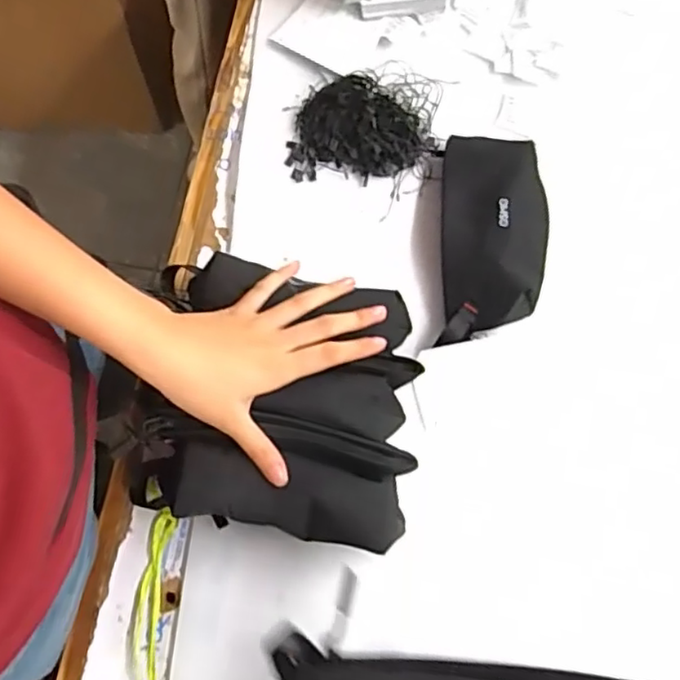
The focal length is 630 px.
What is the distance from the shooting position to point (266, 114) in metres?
0.612

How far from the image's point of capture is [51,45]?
3.902ft

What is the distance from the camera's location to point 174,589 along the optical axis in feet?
1.640

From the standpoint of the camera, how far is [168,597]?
1.638 ft

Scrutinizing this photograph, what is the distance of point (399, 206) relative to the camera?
59.8 cm

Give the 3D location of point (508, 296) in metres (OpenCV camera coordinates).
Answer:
(0.142, -0.038, 0.541)

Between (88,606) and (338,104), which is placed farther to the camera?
(338,104)

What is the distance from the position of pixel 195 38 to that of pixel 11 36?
476 millimetres

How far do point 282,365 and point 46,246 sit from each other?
0.556 feet

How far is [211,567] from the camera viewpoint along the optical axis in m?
0.496

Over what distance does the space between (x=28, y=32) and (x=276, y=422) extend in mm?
1101

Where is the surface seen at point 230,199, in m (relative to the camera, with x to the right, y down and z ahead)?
(-0.106, -0.136, 0.589)

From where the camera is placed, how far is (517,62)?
0.652 meters

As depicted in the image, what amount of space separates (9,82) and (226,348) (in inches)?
48.10

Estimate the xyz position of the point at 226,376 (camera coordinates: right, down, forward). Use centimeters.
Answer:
(-7.6, 2.4, 41.3)

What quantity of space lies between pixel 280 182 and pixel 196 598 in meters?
0.368

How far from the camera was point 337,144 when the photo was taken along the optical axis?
590 millimetres

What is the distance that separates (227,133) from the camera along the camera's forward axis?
0.610m

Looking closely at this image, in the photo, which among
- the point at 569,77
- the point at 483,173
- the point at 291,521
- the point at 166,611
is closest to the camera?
the point at 291,521

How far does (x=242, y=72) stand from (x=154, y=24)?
58.1cm

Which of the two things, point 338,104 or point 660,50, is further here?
point 660,50

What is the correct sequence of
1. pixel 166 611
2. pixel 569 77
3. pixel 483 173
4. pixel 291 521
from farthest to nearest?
pixel 569 77 → pixel 483 173 → pixel 166 611 → pixel 291 521
